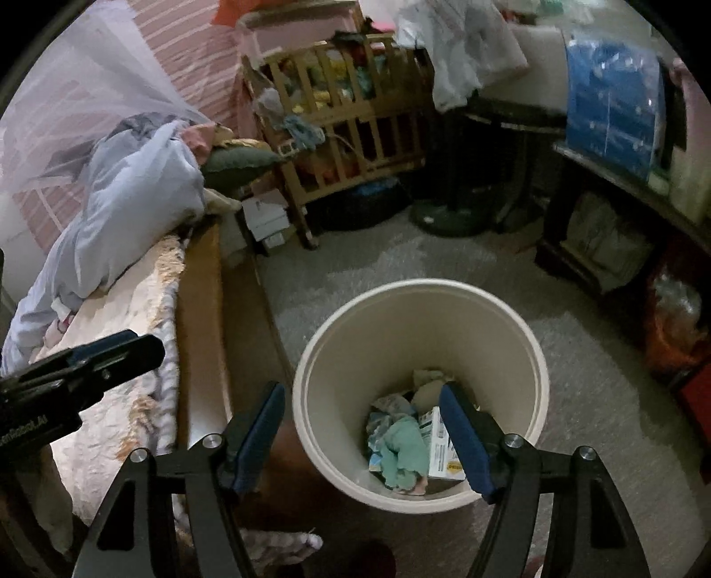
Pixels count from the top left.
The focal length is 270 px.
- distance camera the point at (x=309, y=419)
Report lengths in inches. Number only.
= 10.3
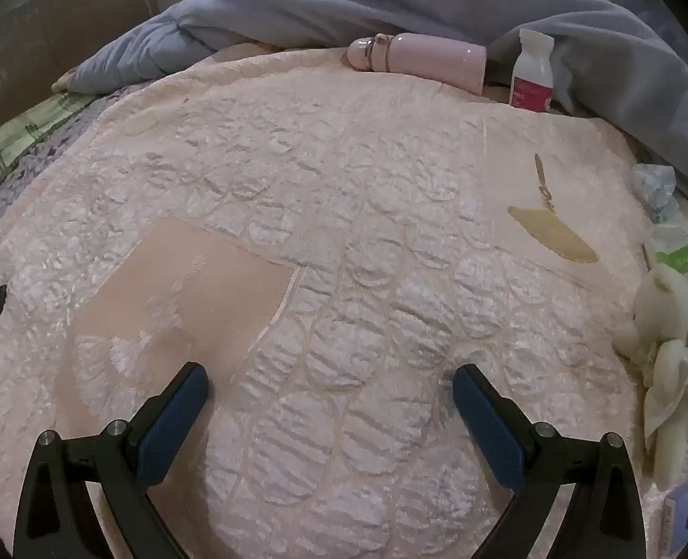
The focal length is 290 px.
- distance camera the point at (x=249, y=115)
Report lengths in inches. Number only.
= 7.8
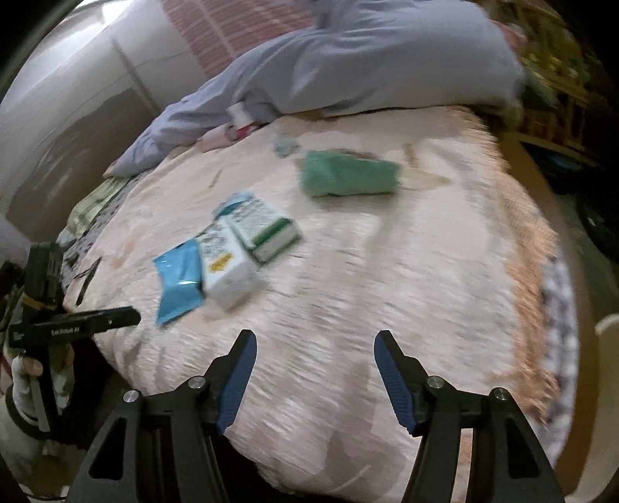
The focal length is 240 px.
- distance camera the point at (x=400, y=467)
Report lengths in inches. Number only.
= 3.8
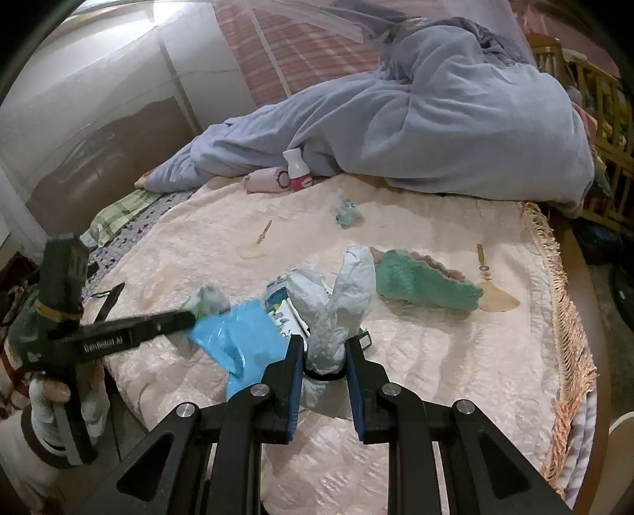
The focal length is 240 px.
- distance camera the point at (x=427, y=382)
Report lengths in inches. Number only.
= 7.1
